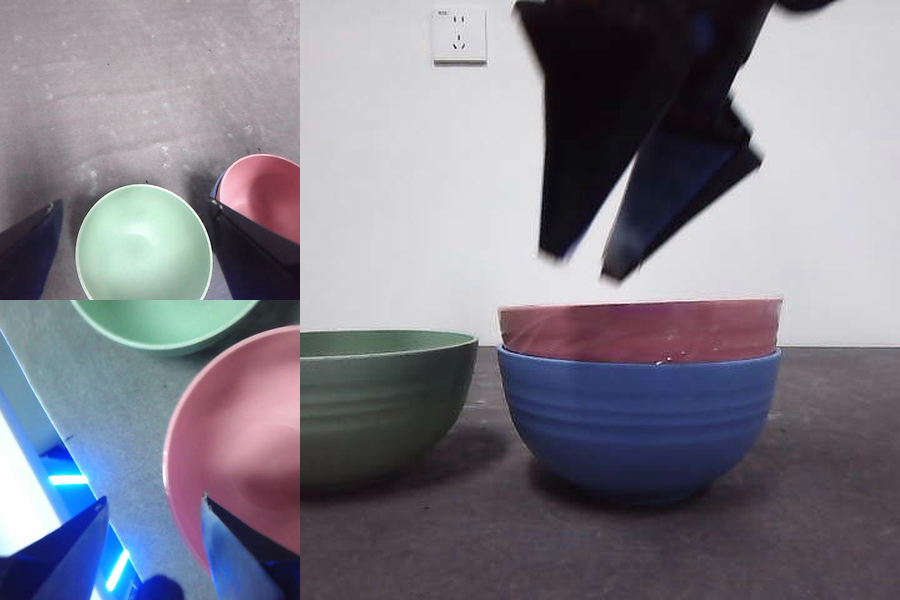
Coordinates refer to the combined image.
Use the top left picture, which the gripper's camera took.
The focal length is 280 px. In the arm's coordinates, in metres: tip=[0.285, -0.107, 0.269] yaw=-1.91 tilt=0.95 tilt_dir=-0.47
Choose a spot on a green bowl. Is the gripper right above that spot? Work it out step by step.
Green bowl: pixel (142, 243)
Where the gripper would land: (100, 282)
Offset right in the image ≈ 0.055 m
Offset up in the image ≈ 0.054 m
Image right, in the arm's axes = (cos(yaw), sin(yaw)) = (cos(-1.91), sin(-1.91)) = (-0.333, -0.943)
Image up, in the arm's axes = (-sin(yaw), cos(yaw)) = (0.943, -0.333)
Move = offset right × image right + offset up × image up = 0.055 × (-0.333, -0.943) + 0.054 × (0.943, -0.333) = (0.033, -0.070) m
Goal = tip + move = (0.285, -0.107) + (0.033, -0.070) = (0.318, -0.177) m
Length of the move = √(0.033² + (-0.070)²) = 0.077 m
Lined up (within 0.02 m)? 0.077 ≥ 0.02, so no
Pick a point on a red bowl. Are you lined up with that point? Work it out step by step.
Red bowl: pixel (270, 196)
Where the gripper would land: (100, 282)
Offset right in the image ≈ 0.230 m
Offset up in the image ≈ 0.114 m
Image right, in the arm's axes = (cos(yaw), sin(yaw)) = (cos(-1.91), sin(-1.91)) = (-0.333, -0.943)
Image up, in the arm's axes = (-sin(yaw), cos(yaw)) = (0.943, -0.333)
Move = offset right × image right + offset up × image up = 0.230 × (-0.333, -0.943) + 0.114 × (0.943, -0.333) = (0.031, -0.255) m
Goal = tip + move = (0.285, -0.107) + (0.031, -0.255) = (0.316, -0.362) m
Length of the move = √(0.031² + (-0.255)²) = 0.257 m
Lined up (within 0.02 m)? 0.257 ≥ 0.02, so no
